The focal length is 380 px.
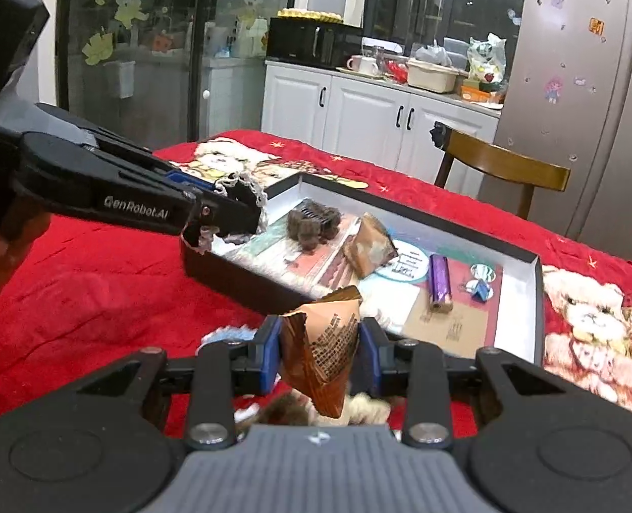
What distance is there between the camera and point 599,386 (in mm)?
255

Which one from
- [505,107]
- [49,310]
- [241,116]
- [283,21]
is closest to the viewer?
[49,310]

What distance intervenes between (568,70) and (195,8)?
169.8 centimetres

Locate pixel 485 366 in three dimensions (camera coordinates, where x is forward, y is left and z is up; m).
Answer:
(0.080, -0.040, -0.026)

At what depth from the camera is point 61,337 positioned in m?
0.250

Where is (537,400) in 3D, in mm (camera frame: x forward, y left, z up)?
(61, -43, -29)

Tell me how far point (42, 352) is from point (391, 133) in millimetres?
1812

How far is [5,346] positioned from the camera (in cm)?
22.5

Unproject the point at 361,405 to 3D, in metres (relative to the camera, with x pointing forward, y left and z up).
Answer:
(0.214, -0.027, -0.090)

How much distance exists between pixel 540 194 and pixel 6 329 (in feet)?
4.981

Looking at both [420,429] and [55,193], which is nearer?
[420,429]

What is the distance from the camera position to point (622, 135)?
94.7cm

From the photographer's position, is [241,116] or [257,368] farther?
[241,116]

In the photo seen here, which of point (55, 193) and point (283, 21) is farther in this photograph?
point (283, 21)

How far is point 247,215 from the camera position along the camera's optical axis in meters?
0.244

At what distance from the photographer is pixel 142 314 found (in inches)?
11.46

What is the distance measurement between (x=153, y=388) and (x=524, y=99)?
1425 millimetres

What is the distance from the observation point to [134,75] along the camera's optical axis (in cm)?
147.5

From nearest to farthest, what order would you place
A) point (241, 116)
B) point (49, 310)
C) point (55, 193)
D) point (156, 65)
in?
point (55, 193) → point (49, 310) → point (156, 65) → point (241, 116)

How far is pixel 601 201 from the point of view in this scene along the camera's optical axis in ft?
3.569

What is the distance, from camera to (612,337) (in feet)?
1.044

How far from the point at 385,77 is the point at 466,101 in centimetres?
44.4

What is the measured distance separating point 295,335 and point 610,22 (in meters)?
1.462
